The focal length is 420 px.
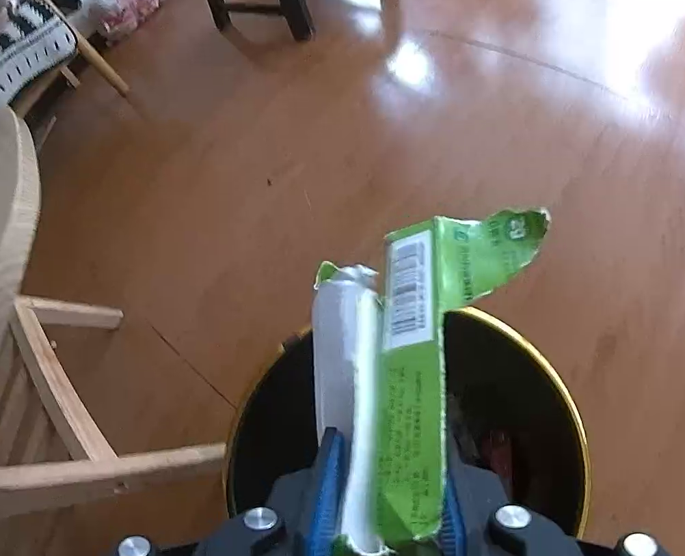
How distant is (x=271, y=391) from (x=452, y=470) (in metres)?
0.22

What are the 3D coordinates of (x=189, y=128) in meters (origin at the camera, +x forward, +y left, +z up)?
(0.882, 0.354, 0.350)

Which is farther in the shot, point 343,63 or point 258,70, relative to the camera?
point 258,70

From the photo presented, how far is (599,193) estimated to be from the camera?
1.749 ft

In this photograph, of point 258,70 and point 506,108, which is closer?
point 506,108

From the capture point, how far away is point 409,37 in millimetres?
797

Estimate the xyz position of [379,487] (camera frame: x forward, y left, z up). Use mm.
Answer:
(91, -8, -50)

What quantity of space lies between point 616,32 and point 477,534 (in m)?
1.03

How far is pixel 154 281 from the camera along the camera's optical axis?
0.72 m

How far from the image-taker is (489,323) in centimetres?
25.5

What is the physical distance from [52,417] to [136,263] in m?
0.42

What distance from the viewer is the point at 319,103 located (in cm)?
77.4

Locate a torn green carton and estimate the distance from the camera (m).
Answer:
(412, 367), 0.109 m

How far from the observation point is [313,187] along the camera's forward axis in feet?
2.25

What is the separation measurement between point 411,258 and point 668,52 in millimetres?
970

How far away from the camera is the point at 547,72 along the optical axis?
2.157ft

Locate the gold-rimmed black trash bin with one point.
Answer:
(524,401)

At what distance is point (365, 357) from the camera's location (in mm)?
117

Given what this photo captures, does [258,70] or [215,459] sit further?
[258,70]
